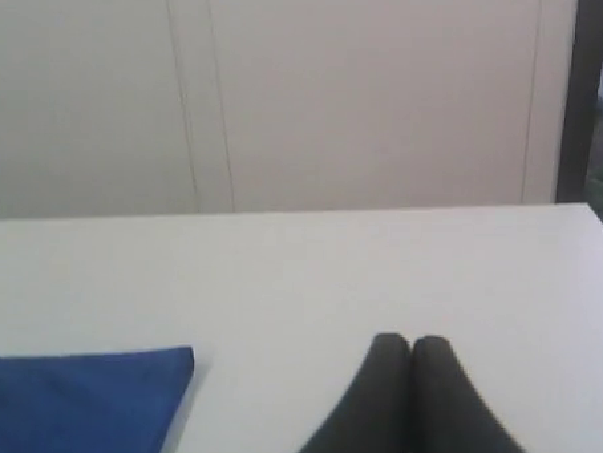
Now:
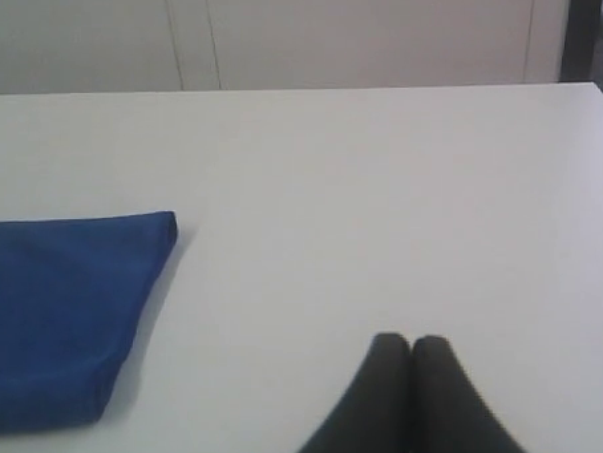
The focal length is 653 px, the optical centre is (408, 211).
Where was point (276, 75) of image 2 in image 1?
[288, 178]
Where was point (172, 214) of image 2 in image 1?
[189, 349]
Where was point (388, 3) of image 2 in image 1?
[393, 111]
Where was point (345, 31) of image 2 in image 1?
[353, 137]
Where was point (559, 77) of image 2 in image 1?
[558, 175]
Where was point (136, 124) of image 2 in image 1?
[156, 245]
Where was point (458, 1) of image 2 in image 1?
[459, 109]
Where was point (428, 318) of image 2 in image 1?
out of view
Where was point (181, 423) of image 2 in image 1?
out of view
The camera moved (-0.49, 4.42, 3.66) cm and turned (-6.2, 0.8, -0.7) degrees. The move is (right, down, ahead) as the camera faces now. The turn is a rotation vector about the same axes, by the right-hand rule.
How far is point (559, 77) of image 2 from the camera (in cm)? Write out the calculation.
Match in image 1: (558, 175)
Lens distortion: small
Without the rotation = (558, 175) rotated by (6.2, -0.8, 0.7) degrees = (551, 105)
Parallax in y = 105 - 77 = 28 px
Pixels from centre = 105 - 211 = -106 px
Depth = (focal length * move down - pixels from centre * move ahead) / parallax = (653 * 4.42 - (-106) * 3.66) / 28 = (2886.26 - (-387.96)) / 28 = 3274.22 / 28 = 116.9 cm
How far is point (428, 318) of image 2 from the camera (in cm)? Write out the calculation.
Match in image 1: out of view, so can't triangulate
Estimated depth ~ 41.0 cm
